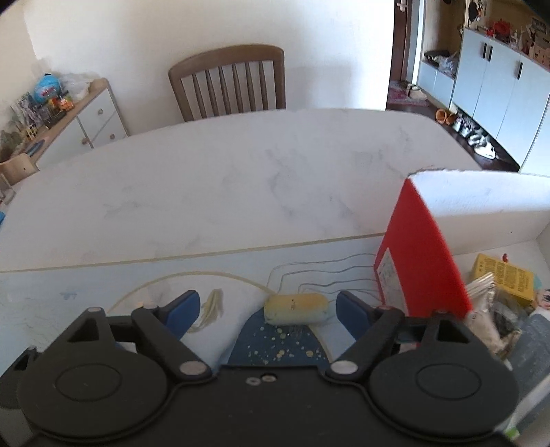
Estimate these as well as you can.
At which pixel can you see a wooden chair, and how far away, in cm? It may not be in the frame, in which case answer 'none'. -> (236, 55), 80.3 cm
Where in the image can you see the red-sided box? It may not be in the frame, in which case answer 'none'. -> (419, 261)
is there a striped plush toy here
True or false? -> False
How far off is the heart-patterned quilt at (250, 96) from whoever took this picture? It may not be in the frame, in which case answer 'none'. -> none
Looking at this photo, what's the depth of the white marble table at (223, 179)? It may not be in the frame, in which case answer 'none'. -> 32.2 cm
